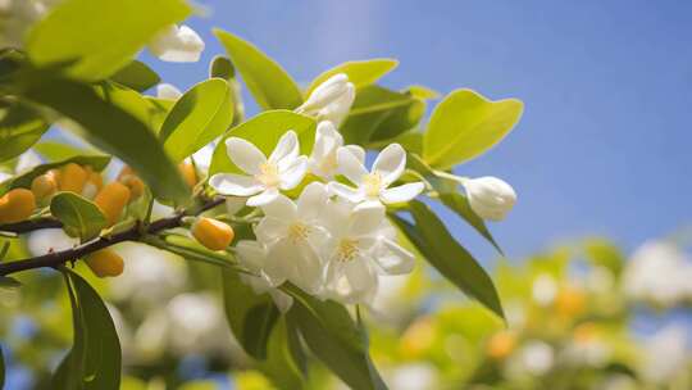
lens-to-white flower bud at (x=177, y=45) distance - 368 millimeters
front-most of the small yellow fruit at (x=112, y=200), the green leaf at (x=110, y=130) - the green leaf
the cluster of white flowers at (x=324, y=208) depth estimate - 373 millimeters
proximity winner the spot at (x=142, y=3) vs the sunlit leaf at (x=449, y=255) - the spot at (x=142, y=3)
